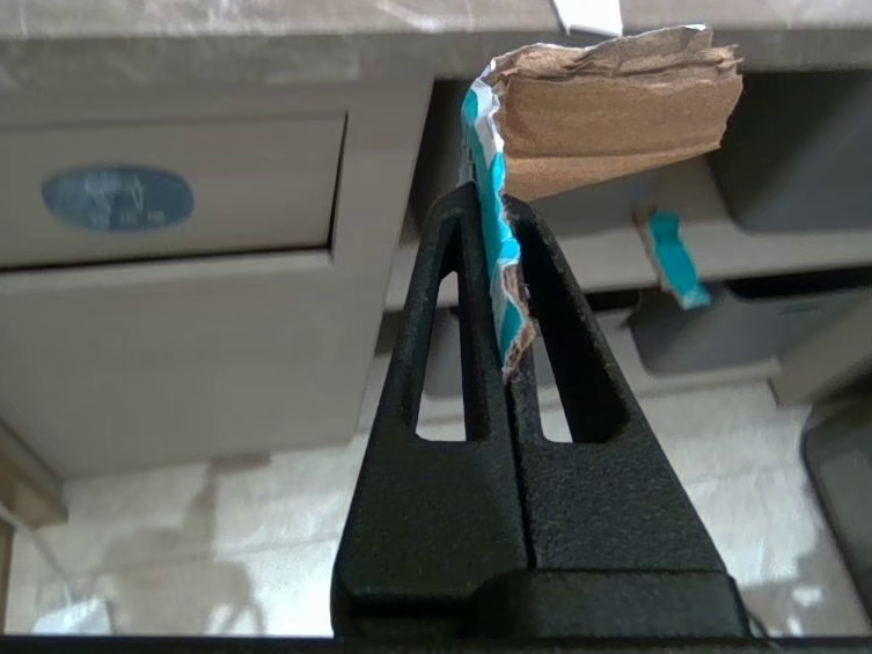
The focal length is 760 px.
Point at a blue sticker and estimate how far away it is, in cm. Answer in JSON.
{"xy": [107, 198], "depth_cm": 54.8}
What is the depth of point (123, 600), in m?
1.022
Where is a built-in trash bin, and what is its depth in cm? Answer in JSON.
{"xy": [766, 314], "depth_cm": 103.7}
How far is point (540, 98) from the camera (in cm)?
12.8
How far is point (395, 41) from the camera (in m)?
0.398
